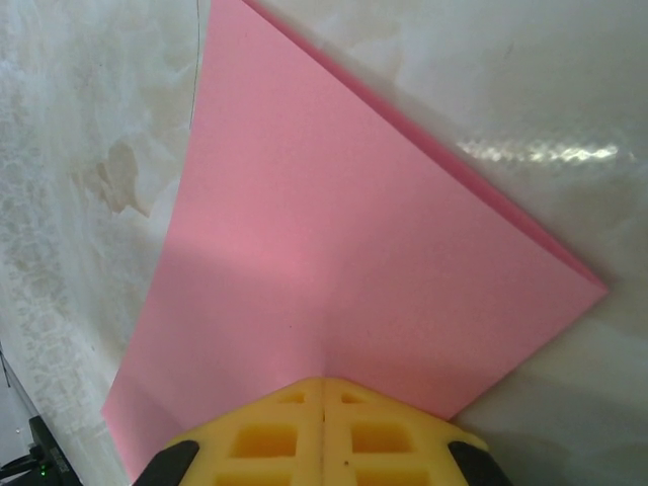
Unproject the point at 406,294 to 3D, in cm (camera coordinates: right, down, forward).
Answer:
(1.5, 0.9, 7.3)

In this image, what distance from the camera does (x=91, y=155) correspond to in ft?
0.536

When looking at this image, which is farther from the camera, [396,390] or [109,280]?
[109,280]

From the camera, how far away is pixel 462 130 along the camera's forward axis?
6.1 centimetres

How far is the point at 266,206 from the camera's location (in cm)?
9.5

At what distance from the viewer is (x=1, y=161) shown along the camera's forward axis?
0.935 ft

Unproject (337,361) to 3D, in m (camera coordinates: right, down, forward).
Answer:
(0.003, 0.026, 0.089)

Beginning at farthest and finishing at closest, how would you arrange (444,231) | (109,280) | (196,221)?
(109,280) → (196,221) → (444,231)

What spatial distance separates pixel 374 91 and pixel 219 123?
0.153 feet

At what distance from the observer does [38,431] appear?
1.288 feet

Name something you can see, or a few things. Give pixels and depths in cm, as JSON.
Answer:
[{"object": "desk", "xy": [82, 151], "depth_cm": 17.0}]

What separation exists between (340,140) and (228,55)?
0.128ft

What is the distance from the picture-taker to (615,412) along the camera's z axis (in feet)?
0.178

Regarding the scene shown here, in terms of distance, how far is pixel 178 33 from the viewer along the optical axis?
0.341 ft

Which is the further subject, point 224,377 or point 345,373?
point 224,377

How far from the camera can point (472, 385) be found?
0.068 m

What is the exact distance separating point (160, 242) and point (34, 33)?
0.421ft

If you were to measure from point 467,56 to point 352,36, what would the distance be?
0.022 metres
